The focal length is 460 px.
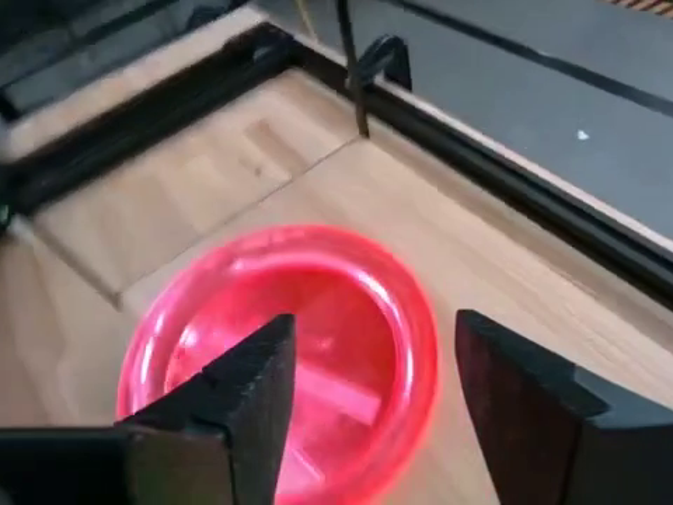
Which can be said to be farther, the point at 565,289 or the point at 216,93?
the point at 216,93

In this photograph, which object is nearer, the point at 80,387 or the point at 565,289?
the point at 565,289

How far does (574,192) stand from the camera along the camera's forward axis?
28.7 cm

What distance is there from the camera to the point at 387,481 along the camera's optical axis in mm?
178

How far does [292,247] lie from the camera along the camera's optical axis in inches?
9.93

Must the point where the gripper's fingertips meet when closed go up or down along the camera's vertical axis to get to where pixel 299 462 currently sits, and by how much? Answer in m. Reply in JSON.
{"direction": "down", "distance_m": 0.072}

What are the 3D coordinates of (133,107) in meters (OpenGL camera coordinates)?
(-0.210, 0.150, -0.470)

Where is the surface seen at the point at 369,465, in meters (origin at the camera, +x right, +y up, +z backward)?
(0.013, -0.086, -0.184)

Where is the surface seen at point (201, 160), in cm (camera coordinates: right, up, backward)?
(-12.4, 8.4, -41.9)

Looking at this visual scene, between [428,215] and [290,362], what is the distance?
0.776 ft

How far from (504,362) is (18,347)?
359 mm

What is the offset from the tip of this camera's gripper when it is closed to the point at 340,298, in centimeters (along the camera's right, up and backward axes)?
(-0.8, -0.5, -13.0)

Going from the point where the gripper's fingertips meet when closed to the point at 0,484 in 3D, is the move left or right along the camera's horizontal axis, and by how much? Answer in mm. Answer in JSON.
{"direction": "left", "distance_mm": 37}

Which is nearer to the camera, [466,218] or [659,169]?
[466,218]

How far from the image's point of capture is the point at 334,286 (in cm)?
24.3

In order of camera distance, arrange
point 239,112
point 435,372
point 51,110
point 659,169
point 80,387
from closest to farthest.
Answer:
point 435,372 → point 80,387 → point 239,112 → point 51,110 → point 659,169

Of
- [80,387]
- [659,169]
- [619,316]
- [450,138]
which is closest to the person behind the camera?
[619,316]

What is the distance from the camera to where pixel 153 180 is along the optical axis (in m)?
0.414

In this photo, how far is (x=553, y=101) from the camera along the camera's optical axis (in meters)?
1.634

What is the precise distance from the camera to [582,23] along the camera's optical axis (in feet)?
6.194

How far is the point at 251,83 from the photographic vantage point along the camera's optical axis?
0.471m

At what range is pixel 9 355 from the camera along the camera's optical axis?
32.3 centimetres

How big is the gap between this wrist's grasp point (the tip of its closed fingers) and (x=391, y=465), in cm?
9.8

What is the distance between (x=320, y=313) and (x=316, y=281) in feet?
0.062

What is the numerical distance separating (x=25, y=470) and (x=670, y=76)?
6.767ft

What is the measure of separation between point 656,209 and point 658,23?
99.8cm

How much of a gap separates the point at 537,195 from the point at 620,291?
78 mm
